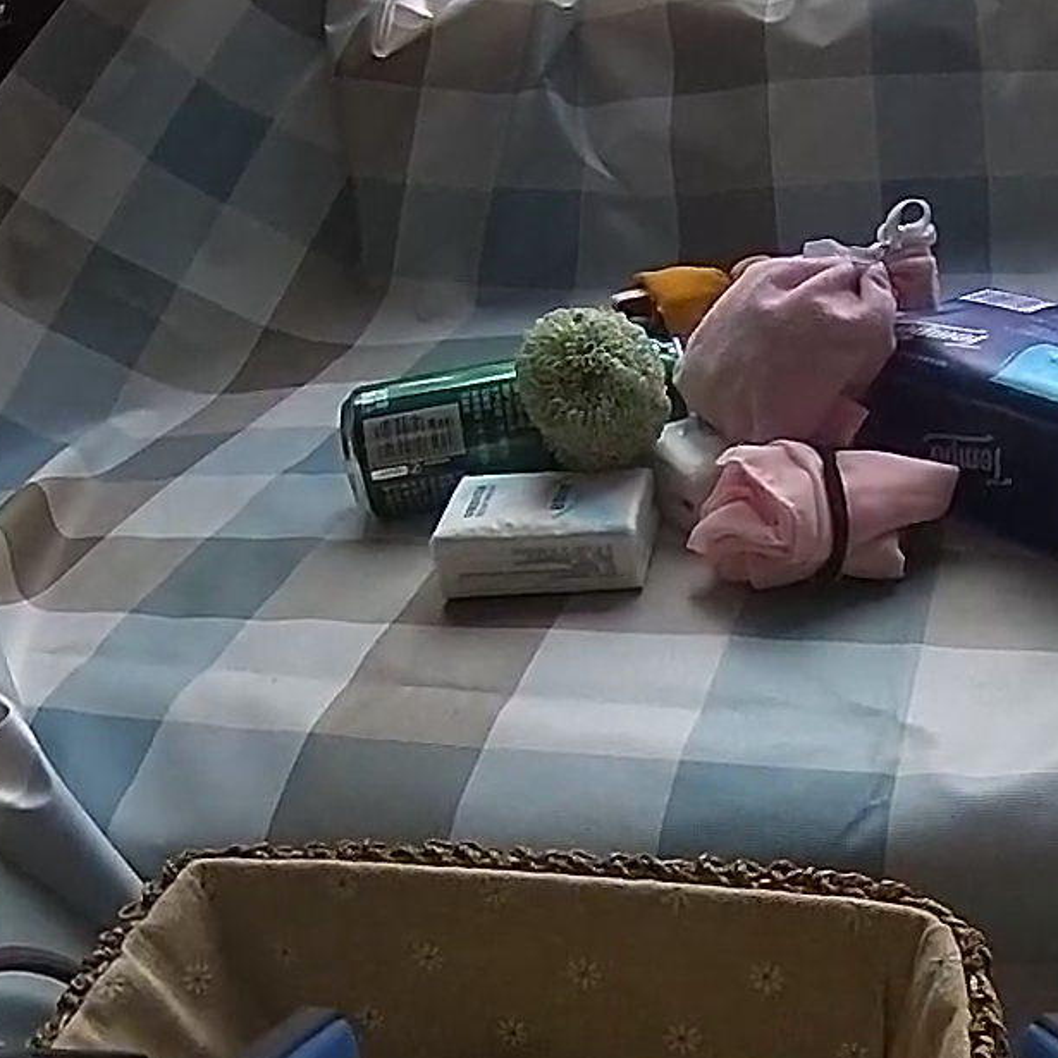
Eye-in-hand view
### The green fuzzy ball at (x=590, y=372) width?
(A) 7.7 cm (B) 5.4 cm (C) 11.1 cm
B

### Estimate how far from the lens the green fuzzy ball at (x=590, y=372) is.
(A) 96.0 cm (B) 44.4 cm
B

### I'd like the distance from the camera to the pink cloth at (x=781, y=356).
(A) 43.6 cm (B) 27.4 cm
A

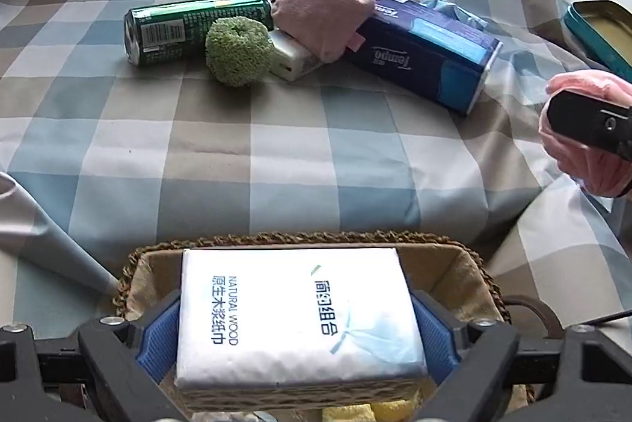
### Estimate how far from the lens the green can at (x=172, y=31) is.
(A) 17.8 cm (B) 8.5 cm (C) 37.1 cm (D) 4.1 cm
C

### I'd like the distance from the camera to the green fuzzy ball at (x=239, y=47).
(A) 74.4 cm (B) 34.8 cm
B

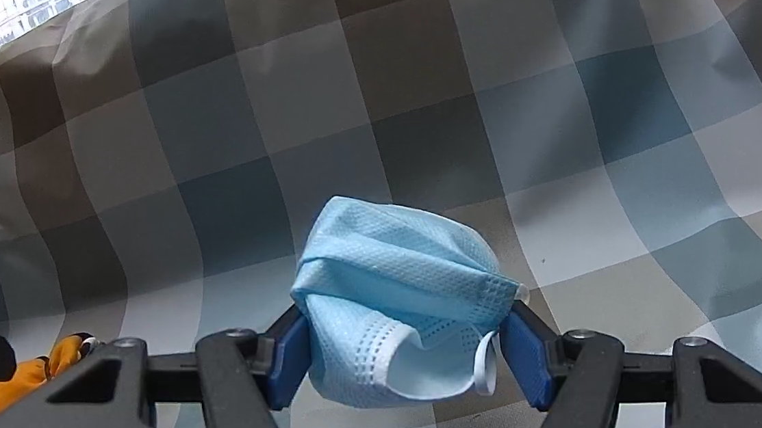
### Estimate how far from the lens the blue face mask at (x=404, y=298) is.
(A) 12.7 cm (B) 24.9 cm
A

